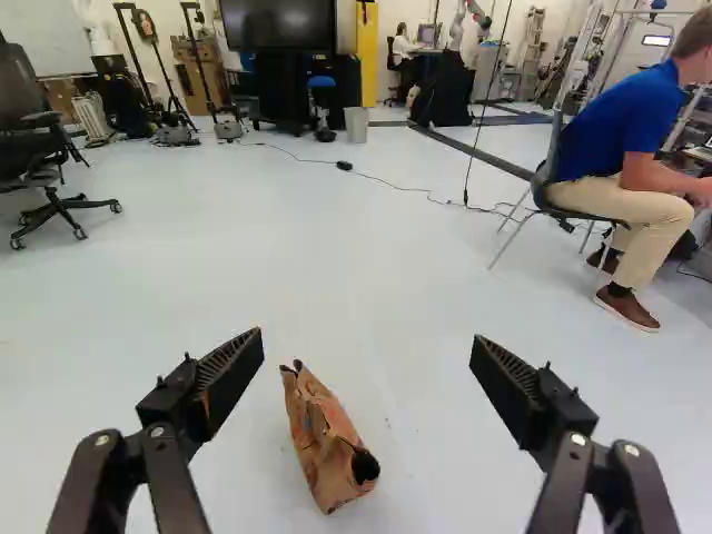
In terms of distance from the camera, does the point at (332, 191) exceed the point at (406, 257)? Return a boolean.
Answer:
true
What distance separates the point at (254, 36) from the point at (155, 429)?
Answer:
around 4.7 m
distance the point at (332, 191) and the point at (90, 334)
Answer:
around 1.9 m
For the log: distance between the point at (195, 298) and the point at (406, 257)?
Answer:
around 1.2 m
From where the camera sits, does the point at (155, 429) lie nearer than the point at (195, 298)? Return a boolean.
Answer:
true
Tell me how much more distant the point at (254, 36) is than the point at (90, 334).
Answer:
around 2.1 m
